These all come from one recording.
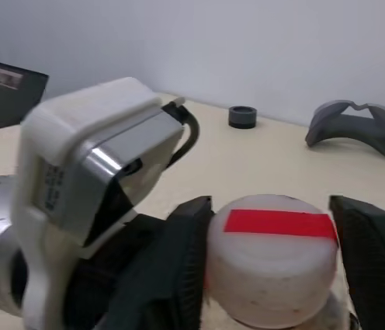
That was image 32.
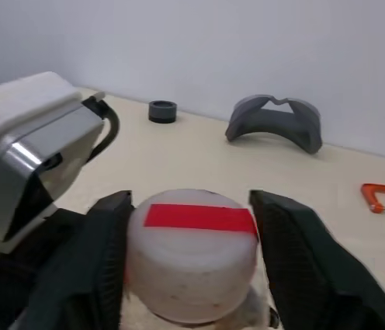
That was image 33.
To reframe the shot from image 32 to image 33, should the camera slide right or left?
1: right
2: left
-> 1
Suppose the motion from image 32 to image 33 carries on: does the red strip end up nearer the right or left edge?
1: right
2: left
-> 2
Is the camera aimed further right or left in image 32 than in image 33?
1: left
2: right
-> 1
